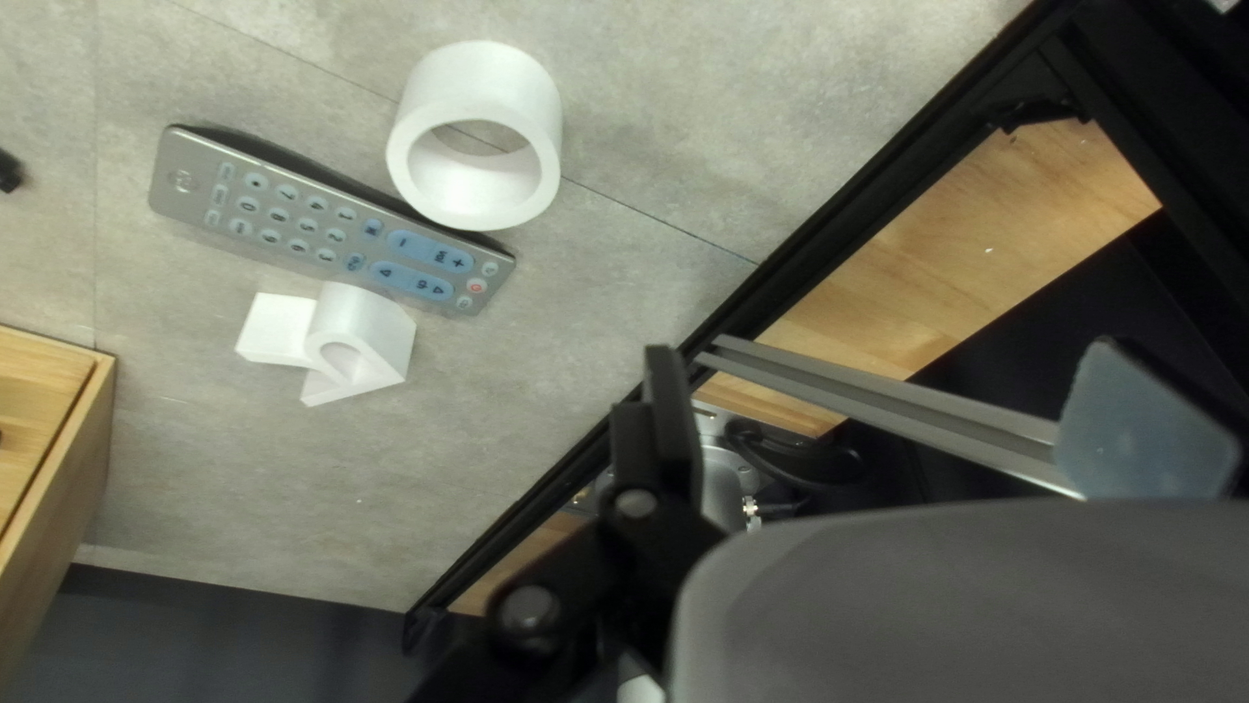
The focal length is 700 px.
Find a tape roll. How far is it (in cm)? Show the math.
Location: (477, 97)
Edge pixels: (469, 230), (479, 40)
Size in the image = √((479 - 469)² + (230 - 40)²) = 190 px
Actual size ≈ 7.3 cm
Depth = focal length × actual size / size in the image = 700 × 7.3 / 190 = 26.9 cm
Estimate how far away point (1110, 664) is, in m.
0.07
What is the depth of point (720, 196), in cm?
33.4
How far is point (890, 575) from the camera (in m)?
0.08
